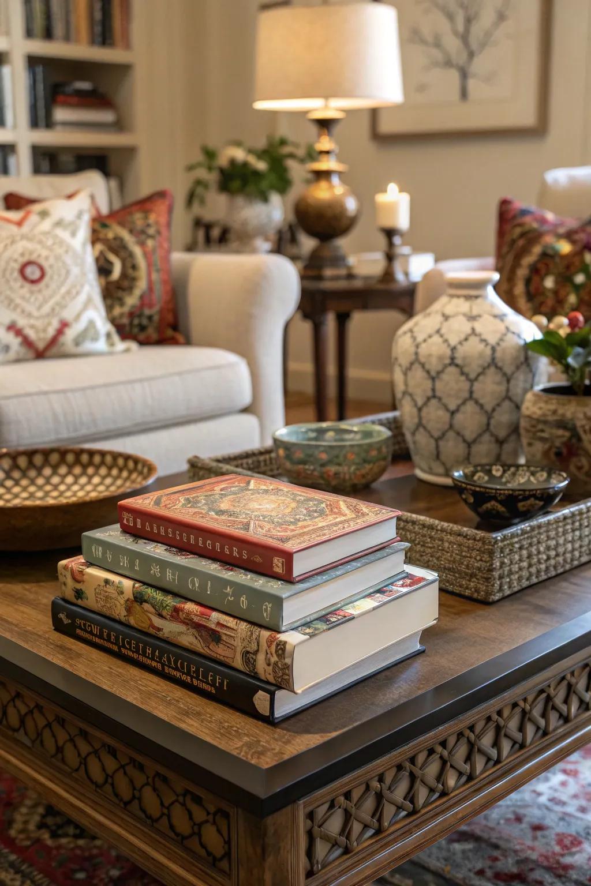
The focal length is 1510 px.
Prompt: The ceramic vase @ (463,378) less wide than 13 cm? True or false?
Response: false

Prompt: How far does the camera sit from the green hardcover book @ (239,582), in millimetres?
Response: 1372 mm

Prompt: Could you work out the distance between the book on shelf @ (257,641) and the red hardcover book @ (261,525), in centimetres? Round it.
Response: 13 cm

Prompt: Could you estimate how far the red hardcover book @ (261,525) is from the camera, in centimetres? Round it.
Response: 144 cm

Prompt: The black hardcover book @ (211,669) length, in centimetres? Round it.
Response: 35 cm

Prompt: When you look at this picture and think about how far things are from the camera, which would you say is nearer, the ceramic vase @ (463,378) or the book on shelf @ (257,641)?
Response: the book on shelf

